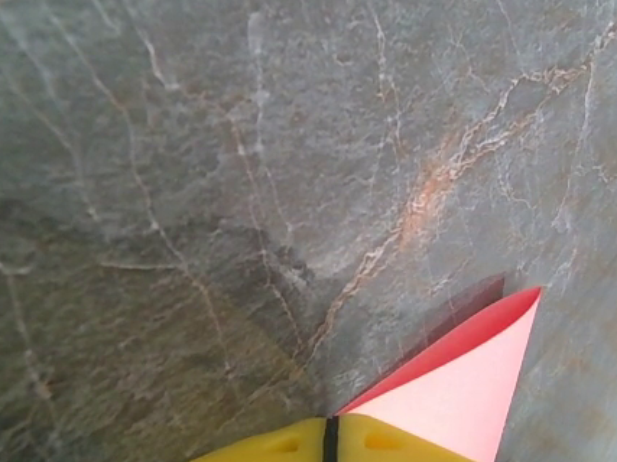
1. For this photo, is the point at [380, 231] or the point at [596, 402] closer to the camera?
The point at [380, 231].
2. At what distance from the camera does the point at [322, 322] appear?
0.085 metres.
3. Kindly provide the distance between the point at [380, 231] and the point at [564, 416].
0.172 metres.
4. What depth would a depth sensor at the camera report for the point at [531, 109]?
0.110 metres.
5. Is the camera more than 0.5 metres away from the point at [564, 416]? (Y/N)
N.
6. I'd like the distance from the camera to the point at [452, 217].
0.102 metres.
7. Estimate how far from the lens the point at [473, 286] is.
0.118 metres.
8. Measure the straight-line distance from the point at [452, 217] to the point at [473, 286].
0.023 metres.
